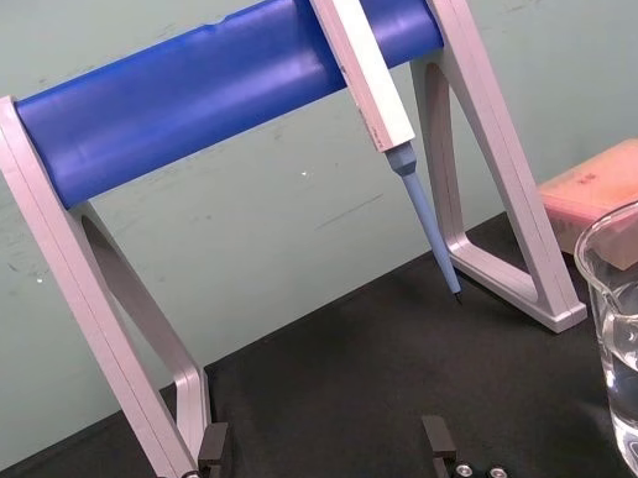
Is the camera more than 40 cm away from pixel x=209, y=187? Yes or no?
Yes.
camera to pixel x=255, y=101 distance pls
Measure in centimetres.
29.3 cm.
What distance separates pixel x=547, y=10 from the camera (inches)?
28.8 in.
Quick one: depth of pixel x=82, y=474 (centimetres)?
36.6 cm.
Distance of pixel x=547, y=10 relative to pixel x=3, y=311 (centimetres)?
87.4 cm.
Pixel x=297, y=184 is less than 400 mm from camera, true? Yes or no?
No.
